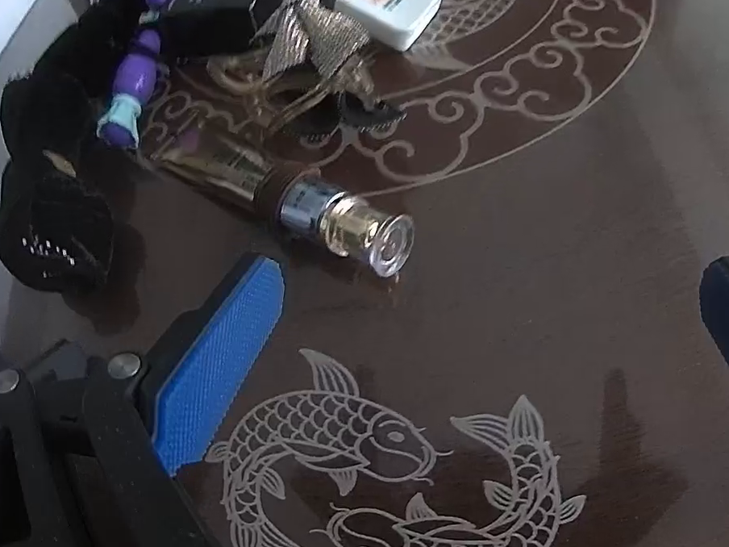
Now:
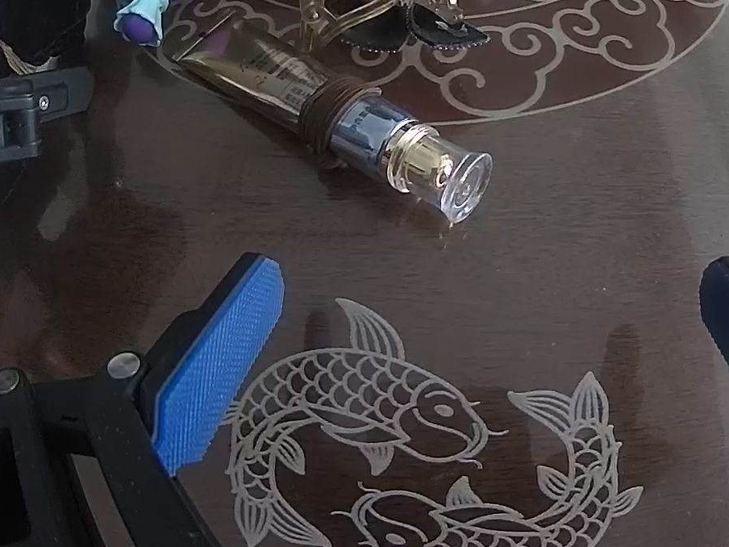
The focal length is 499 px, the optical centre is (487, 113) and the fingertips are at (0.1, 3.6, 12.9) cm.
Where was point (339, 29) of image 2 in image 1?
[284, 120]
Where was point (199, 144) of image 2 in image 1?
[180, 231]
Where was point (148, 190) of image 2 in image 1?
[142, 277]
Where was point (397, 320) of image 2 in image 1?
[352, 364]
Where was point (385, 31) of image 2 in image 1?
[322, 117]
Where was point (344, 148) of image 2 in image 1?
[292, 223]
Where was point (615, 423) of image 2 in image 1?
[553, 439]
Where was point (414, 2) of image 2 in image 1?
[344, 89]
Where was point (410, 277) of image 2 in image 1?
[360, 326]
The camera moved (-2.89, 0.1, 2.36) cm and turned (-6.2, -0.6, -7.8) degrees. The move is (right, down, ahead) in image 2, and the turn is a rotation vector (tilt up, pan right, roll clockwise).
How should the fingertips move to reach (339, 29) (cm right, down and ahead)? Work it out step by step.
Same point in image 1: (284, 120)
Lens distortion: too large to triangulate
Estimated depth: about 18.3 cm
Right of the camera: about -5.6 cm
Down from the camera: about -3.2 cm
Offset = (right, down, depth) - fingertips = (-5.6, -3.2, 18.3) - (0.1, 3.6, 12.9) = (-5.7, -6.8, 5.4) cm
Between the fingers? no
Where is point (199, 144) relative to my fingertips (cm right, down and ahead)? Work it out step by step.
Same point in image 1: (180, 231)
Lens distortion: too large to triangulate
Estimated depth: about 16.7 cm
Right of the camera: about -11.0 cm
Down from the camera: about 1.2 cm
Offset = (right, down, depth) - fingertips = (-11.0, 1.2, 16.7) - (0.1, 3.6, 12.9) = (-11.1, -2.4, 3.8) cm
Between the fingers? no
